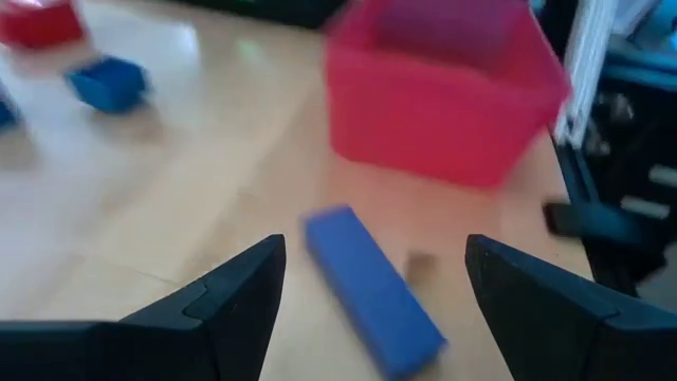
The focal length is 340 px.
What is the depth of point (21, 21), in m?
0.257
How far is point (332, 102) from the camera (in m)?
0.181
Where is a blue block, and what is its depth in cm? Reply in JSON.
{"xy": [403, 339], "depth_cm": 12.7}
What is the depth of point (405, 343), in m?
0.126
